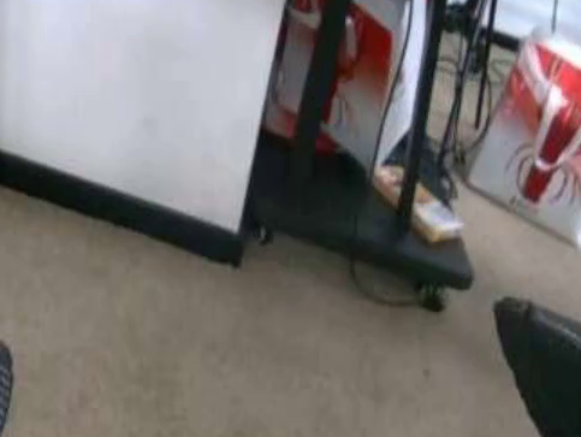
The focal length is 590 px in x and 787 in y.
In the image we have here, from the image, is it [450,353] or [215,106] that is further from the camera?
[450,353]

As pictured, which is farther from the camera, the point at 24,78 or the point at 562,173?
the point at 562,173

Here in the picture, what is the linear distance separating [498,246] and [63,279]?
3.171 ft

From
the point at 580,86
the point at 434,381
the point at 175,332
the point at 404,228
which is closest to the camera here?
the point at 175,332

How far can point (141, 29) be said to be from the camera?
2.786 feet

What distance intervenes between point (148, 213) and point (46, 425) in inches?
14.48

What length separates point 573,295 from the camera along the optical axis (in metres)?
1.332

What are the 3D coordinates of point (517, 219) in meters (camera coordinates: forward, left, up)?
(1.523, -0.547, -0.008)

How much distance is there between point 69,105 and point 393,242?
0.578 m

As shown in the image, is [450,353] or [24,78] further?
[450,353]

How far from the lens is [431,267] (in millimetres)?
1053

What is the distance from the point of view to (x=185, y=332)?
2.715ft

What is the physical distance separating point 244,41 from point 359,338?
392mm

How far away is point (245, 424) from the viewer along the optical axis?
2.436 feet

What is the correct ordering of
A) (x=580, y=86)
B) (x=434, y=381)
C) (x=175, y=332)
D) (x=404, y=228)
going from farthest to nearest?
(x=580, y=86), (x=404, y=228), (x=434, y=381), (x=175, y=332)

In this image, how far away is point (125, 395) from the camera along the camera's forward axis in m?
0.708

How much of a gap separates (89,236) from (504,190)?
104.7 centimetres

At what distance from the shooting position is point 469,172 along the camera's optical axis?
157.5 centimetres

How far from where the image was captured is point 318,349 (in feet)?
2.957

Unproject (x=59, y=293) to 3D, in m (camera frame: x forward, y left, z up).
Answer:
(0.797, 0.329, -0.080)

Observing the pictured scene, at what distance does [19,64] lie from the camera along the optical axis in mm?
866

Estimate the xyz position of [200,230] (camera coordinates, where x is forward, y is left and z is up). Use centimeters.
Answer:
(95.9, 14.8, -1.7)

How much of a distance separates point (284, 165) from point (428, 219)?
27.2 cm
